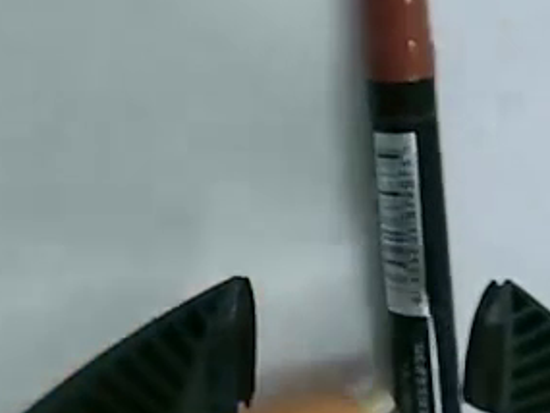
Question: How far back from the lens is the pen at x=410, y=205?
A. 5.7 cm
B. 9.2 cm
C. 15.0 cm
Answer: C. 15.0 cm

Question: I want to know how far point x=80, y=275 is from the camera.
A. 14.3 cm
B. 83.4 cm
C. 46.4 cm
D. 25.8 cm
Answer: A. 14.3 cm

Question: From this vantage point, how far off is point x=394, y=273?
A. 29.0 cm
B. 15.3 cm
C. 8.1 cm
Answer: B. 15.3 cm

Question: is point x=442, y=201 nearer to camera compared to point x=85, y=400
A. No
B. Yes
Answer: A. No

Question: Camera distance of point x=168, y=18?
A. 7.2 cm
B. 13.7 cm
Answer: B. 13.7 cm

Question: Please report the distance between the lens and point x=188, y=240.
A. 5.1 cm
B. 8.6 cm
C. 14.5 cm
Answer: C. 14.5 cm

